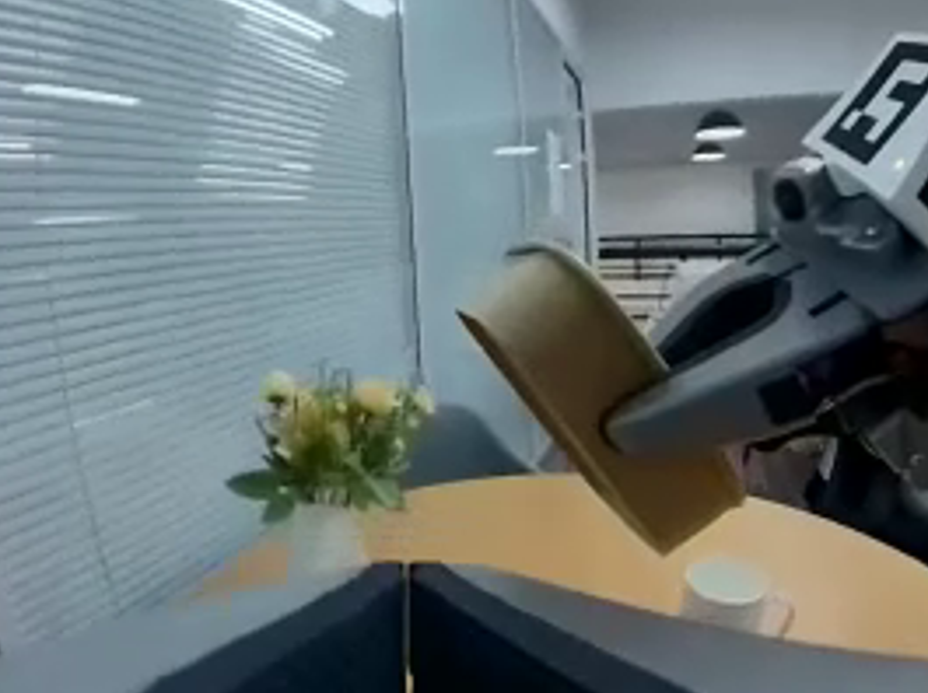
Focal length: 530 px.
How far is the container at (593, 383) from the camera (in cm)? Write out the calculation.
True size ≈ 5.1 cm
Edge pixels: (550, 435), (656, 354)
Size in pixels = √((656 − 550)² + (435 − 354)²) = 133 px
Distance from the camera = focal length × true size ÷ size in pixels = 530 × 5.1 ÷ 133 = 20.3 cm
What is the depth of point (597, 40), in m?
3.683
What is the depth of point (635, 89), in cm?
364.1
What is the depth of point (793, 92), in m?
3.142
